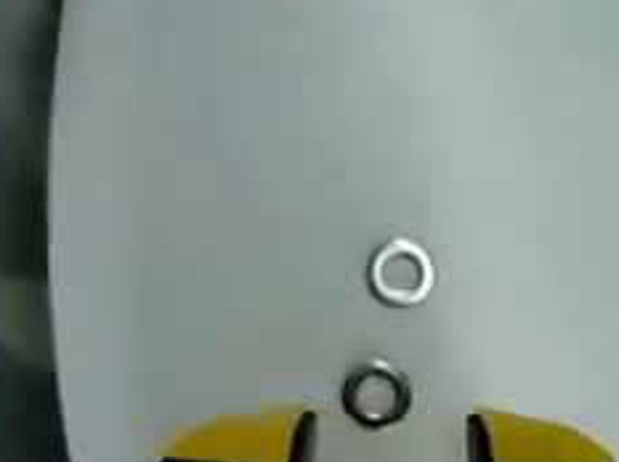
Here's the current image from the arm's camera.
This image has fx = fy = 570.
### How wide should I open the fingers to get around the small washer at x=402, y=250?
~1.9 cm

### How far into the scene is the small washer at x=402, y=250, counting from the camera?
~16.0 cm

